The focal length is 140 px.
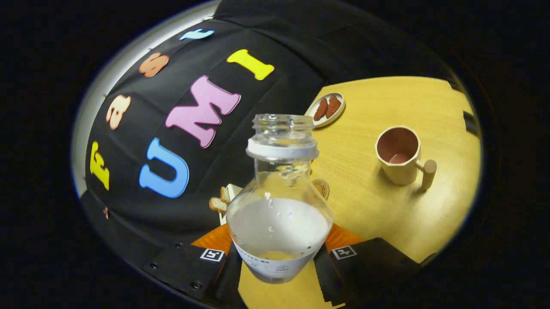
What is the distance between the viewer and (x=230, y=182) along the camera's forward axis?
716mm

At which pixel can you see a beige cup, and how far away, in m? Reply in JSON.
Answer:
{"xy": [399, 155], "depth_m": 0.226}

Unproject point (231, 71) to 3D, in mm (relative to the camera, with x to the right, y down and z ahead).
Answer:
(-271, -590, 620)

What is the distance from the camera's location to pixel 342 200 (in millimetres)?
302

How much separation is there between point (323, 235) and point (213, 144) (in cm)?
70.0

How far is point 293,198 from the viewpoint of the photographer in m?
0.074

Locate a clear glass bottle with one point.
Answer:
(279, 205)

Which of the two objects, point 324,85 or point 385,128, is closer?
point 385,128

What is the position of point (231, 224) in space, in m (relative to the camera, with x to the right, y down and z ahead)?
(-0.029, 0.046, 0.075)

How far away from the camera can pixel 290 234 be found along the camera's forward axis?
0.066 m

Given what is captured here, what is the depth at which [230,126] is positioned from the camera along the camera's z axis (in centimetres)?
68.0

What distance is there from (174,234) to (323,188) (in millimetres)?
924

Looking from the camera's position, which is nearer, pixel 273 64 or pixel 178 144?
pixel 178 144

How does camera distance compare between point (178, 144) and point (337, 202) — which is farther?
point (178, 144)

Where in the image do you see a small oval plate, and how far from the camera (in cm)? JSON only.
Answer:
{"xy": [327, 109], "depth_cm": 56.4}

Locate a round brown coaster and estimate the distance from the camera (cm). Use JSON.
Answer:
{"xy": [322, 188], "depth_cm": 37.5}

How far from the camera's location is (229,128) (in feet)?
2.228

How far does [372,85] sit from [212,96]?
0.776 meters

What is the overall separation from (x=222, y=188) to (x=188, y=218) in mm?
454

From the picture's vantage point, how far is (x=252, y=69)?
66.8cm

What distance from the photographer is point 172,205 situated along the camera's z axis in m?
0.578

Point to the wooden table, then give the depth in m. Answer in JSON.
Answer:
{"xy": [386, 205], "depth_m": 0.205}
